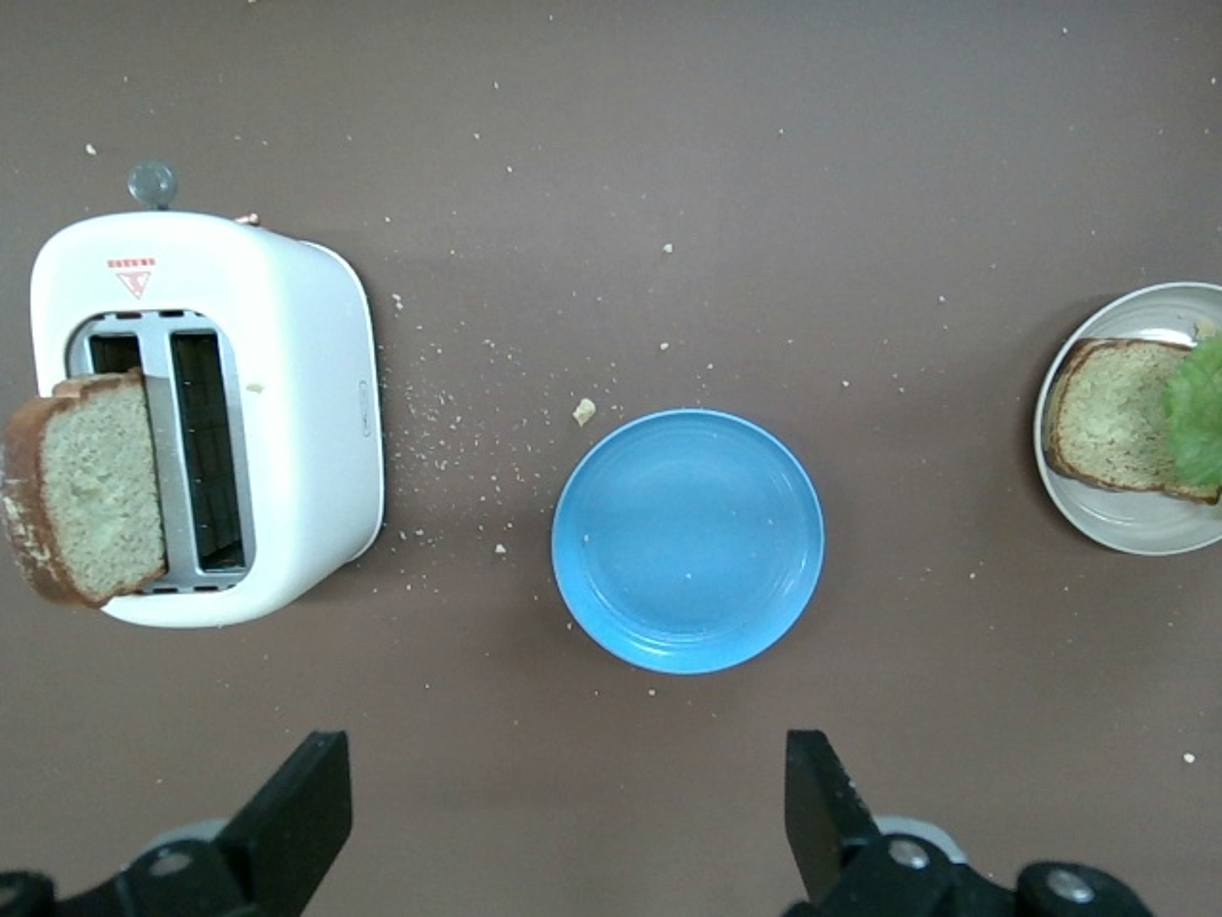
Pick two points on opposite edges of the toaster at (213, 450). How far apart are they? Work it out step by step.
True size: about 21.5 cm
Opposite edges: (190, 213), (230, 623)
Size in the image = sqrt((230 - 190)^2 + (623 - 213)^2) = 412 px
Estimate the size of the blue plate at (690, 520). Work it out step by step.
True size: about 19.6 cm
Opposite edges: (568, 601), (809, 481)
Size in the image = sqrt((809 - 568)^2 + (601 - 481)^2) = 269 px
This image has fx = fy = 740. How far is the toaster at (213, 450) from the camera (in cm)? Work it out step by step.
Depth = focal length * true size / size in the image = 740 * 21.5 / 412 = 38.6 cm
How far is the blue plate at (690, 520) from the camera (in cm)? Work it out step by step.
Depth = focal length * true size / size in the image = 740 * 19.6 / 269 = 53.9 cm
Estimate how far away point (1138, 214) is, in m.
0.529
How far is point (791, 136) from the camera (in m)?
0.518
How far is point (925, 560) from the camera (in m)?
0.566
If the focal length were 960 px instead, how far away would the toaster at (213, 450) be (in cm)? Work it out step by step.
Depth = focal length * true size / size in the image = 960 * 21.5 / 412 = 50.1 cm
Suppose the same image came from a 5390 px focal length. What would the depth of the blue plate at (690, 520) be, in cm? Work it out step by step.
Depth = focal length * true size / size in the image = 5390 * 19.6 / 269 = 392.7 cm
